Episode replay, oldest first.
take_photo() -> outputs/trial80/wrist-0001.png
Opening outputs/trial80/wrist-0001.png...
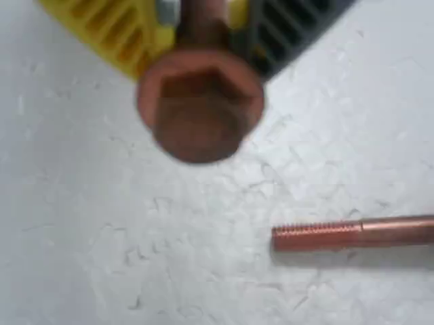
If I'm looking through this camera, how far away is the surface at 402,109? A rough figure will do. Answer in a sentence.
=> Relative to the camera, the surface at 402,109 sits at a depth of 21 cm.
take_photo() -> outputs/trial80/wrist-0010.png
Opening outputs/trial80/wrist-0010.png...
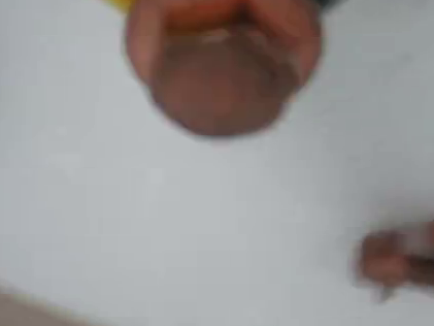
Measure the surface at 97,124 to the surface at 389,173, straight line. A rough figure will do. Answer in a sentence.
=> The actual distance between the surface at 97,124 and the surface at 389,173 is close to 18 cm.
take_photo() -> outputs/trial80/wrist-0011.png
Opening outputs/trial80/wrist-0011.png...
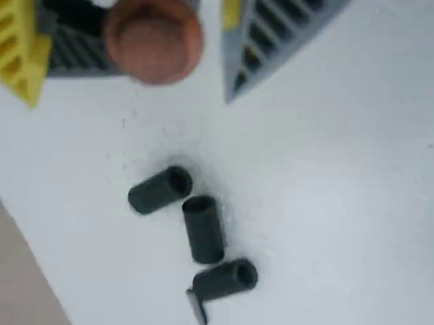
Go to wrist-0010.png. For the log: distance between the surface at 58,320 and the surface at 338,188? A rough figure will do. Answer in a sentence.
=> The Euclidean distance from the surface at 58,320 to the surface at 338,188 measures 17 cm.
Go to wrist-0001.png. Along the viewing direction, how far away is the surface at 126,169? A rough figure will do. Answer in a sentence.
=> Measured from the camera, the surface at 126,169 is 23 cm away.
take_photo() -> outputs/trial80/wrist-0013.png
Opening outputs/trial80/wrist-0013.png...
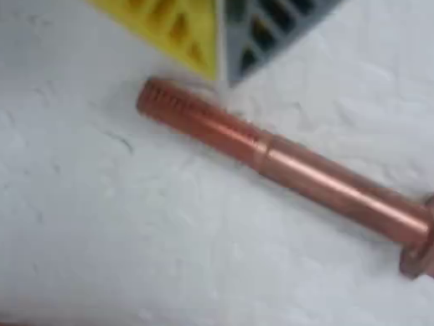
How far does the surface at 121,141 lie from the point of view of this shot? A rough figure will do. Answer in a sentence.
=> As far as I can tell, the surface at 121,141 is 15 cm from the camera.
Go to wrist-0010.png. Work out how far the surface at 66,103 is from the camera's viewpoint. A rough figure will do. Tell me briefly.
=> The surface at 66,103 sits 28 cm from the camera.
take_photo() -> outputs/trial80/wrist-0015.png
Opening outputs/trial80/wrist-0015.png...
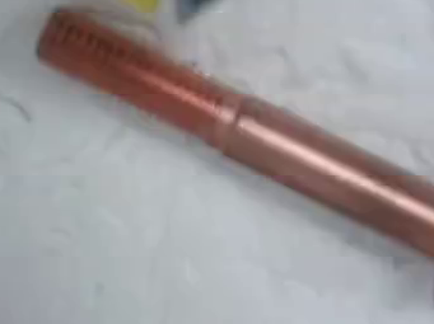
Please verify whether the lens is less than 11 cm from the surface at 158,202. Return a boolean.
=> False
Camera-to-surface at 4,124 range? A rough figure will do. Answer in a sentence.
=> The z-distance from the camera to the surface at 4,124 is 14 cm.
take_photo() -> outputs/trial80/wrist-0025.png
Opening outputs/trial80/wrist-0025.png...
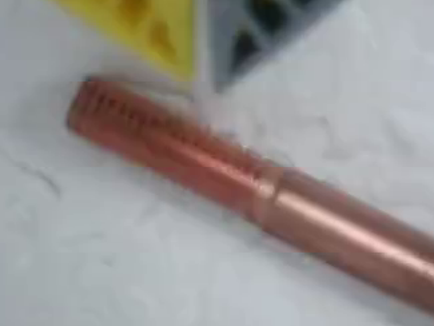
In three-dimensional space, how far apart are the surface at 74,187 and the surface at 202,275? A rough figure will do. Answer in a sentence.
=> A string stretched from the surface at 74,187 to the surface at 202,275 would measure 4 cm.
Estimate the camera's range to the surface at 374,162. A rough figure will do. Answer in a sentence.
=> The surface at 374,162 appears at a camera distance of 15 cm.
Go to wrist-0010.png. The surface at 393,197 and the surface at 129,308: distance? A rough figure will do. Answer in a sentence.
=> In the real scene, the surface at 393,197 and the surface at 129,308 are separated by 17 cm, point to point.
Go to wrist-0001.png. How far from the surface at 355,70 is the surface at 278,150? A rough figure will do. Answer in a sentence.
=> Taking depth into account, the surface at 278,150 and the surface at 355,70 are 7 cm apart.
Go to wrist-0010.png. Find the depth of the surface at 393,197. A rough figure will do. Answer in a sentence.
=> Along the camera's viewing axis, the surface at 393,197 is 29 cm out.
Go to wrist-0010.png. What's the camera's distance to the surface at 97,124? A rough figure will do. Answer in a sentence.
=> The surface at 97,124 has a depth from the camera of 28 cm.
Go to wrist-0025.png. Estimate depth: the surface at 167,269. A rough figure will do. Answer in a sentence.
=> Along the camera's viewing axis, the surface at 167,269 is 14 cm out.
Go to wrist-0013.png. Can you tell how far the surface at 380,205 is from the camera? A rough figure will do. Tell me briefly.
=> The camera depth at the surface at 380,205 is 14 cm.
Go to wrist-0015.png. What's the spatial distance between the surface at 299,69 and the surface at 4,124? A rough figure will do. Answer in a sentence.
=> distance from the surface at 299,69 to the surface at 4,124 is roughly 7 cm
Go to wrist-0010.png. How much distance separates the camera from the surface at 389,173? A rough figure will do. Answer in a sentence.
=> From where the picture was taken, the surface at 389,173 is about 28 cm away.
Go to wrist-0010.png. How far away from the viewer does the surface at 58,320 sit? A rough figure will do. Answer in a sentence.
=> Relative to the camera, the surface at 58,320 sits at a depth of 22 cm.
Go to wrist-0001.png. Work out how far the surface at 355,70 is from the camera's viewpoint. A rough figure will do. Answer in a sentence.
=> The camera is separated from the surface at 355,70 by 20 cm.
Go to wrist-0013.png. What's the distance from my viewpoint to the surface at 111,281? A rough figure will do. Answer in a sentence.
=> As far as I can tell, the surface at 111,281 is 15 cm from the camera.
